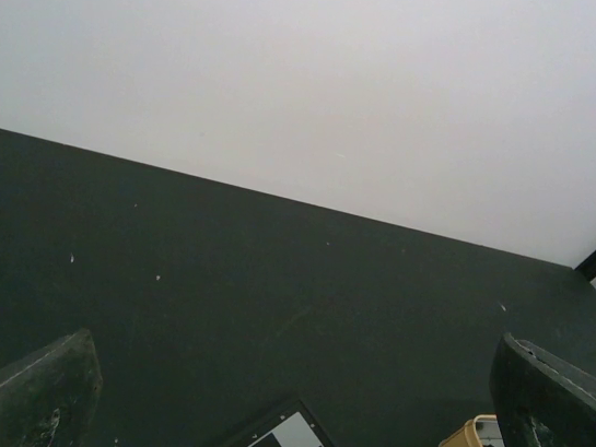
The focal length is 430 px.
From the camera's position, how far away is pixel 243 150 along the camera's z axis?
0.62 meters

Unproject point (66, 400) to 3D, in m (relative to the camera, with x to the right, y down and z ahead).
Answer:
(-0.045, 0.035, 0.083)

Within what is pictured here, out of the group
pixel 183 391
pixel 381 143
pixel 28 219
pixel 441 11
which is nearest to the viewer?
pixel 183 391

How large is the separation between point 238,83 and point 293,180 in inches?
6.93

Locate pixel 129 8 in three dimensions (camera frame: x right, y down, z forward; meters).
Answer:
(-0.190, -0.243, 0.474)

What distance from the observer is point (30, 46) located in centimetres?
48.4

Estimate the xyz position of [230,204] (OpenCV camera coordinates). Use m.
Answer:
(-0.094, -0.026, 0.594)

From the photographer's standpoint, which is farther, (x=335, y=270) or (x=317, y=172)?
(x=317, y=172)

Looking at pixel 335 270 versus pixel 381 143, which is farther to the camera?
pixel 381 143

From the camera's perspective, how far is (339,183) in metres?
0.68

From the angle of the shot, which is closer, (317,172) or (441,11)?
(441,11)

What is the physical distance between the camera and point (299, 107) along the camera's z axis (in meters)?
0.58

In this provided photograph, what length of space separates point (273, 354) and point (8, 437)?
0.38 m

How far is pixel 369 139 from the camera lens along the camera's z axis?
2.081 ft

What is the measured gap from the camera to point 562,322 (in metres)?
0.70

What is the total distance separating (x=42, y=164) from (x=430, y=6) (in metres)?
0.51

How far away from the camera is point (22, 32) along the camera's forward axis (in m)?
0.47

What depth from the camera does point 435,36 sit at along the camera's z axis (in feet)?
1.79

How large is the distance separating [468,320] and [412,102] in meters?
0.32

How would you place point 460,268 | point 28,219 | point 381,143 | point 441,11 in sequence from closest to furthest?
1. point 28,219
2. point 441,11
3. point 381,143
4. point 460,268

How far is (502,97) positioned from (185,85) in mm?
449

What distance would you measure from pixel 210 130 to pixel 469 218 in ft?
1.59

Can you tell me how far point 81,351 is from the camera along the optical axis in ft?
0.29
